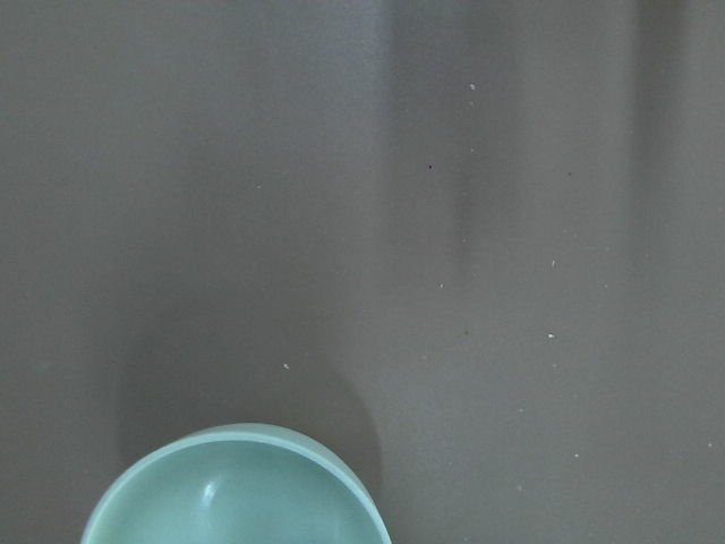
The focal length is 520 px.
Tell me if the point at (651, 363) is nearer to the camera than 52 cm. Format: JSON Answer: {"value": true}
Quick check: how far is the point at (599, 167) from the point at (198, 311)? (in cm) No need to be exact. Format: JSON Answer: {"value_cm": 21}
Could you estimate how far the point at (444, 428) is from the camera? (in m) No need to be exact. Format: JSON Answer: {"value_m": 0.27}
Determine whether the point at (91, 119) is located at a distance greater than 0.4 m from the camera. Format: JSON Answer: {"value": false}
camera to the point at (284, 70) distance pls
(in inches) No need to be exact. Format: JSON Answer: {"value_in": 10}
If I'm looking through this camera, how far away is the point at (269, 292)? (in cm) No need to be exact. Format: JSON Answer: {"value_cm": 26}
